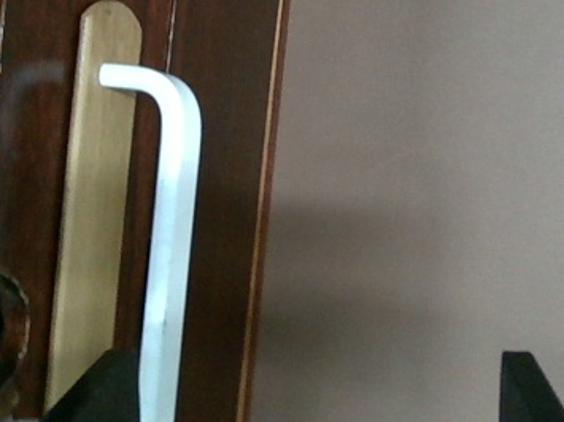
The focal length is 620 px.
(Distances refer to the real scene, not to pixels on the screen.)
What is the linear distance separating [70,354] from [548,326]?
0.723ft

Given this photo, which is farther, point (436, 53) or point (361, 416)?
point (361, 416)

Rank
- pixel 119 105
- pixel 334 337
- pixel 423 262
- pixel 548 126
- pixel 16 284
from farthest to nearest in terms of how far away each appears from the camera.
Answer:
pixel 334 337 → pixel 423 262 → pixel 548 126 → pixel 119 105 → pixel 16 284

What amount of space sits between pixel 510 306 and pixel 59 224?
8.60 inches

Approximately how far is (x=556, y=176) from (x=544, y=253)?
39 millimetres

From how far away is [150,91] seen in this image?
0.637 ft

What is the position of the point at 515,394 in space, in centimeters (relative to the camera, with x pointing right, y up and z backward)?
(5.1, -4.0, -13.4)

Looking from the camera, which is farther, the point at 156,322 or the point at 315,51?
the point at 315,51

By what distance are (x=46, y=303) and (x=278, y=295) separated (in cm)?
17.4

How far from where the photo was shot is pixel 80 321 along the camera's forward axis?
8.20 inches

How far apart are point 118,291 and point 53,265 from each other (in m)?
0.035

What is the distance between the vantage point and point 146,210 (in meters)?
0.235

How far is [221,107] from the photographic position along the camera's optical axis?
287mm

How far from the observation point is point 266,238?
0.356 m

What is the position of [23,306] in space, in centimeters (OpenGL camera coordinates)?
(-7.4, -2.7, -19.2)

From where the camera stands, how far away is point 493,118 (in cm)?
30.3

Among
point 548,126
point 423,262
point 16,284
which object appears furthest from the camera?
point 423,262

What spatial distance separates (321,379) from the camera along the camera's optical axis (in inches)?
13.77

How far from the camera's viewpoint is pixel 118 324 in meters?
0.232

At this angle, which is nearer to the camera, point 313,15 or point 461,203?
point 461,203

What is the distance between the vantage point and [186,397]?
297mm

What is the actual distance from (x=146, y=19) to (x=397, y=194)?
16.2 cm

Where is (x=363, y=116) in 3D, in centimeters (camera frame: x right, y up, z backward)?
(4.4, 5.1, -33.0)
